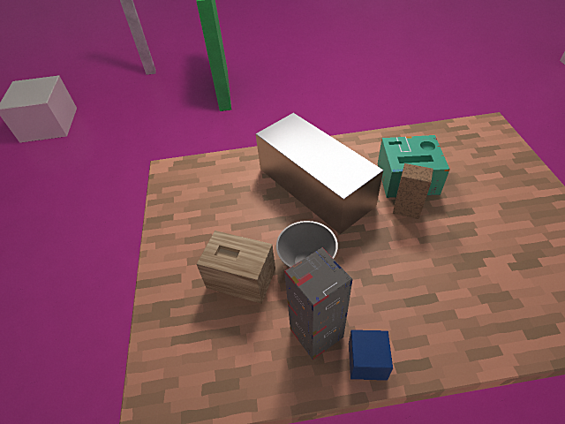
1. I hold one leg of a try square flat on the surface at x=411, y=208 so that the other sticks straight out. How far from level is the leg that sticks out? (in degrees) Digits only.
0
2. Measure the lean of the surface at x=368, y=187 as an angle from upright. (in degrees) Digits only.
1
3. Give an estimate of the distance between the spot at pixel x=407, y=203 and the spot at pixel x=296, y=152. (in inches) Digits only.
8.1
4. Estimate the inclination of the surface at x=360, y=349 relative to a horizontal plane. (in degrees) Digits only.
0
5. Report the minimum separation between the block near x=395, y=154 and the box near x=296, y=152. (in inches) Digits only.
1.2
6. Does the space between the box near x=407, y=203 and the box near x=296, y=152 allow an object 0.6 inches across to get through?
Yep.
